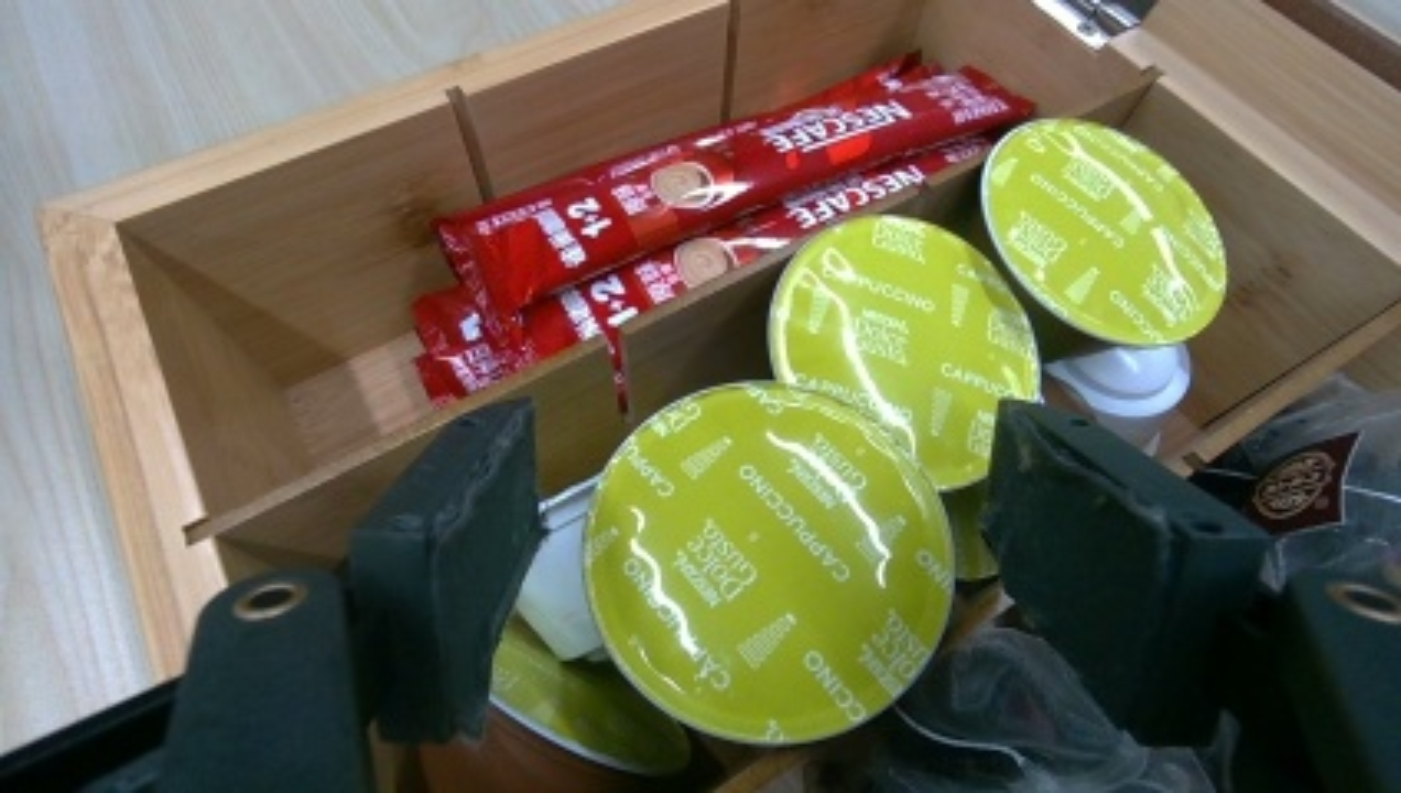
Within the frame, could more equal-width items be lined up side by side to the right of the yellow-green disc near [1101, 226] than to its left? No.
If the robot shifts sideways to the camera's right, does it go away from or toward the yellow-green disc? Toward.
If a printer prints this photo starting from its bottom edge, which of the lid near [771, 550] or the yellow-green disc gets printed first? The lid.
